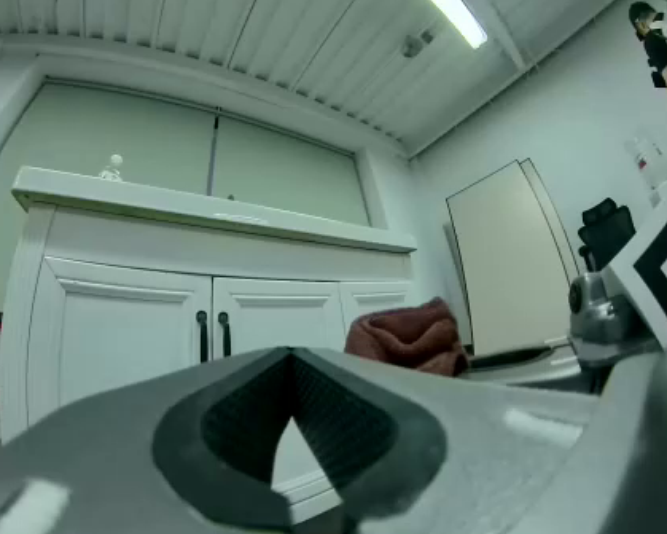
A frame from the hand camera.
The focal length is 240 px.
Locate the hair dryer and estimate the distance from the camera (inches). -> I can't tell, because I don't see any hair dryer.
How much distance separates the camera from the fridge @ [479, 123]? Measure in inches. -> I can't answer that: there isn't a fridge in the photo.
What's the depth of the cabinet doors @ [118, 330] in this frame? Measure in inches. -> Around 11.1 inches.
